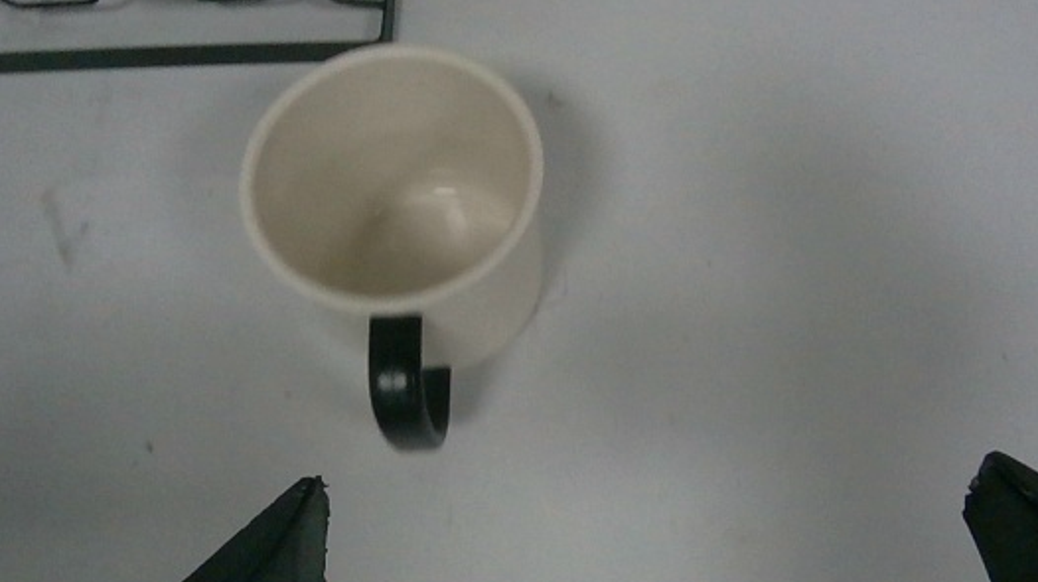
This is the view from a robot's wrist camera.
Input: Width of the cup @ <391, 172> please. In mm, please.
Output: ~84mm
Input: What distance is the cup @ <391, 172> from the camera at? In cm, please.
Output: ~32.6cm
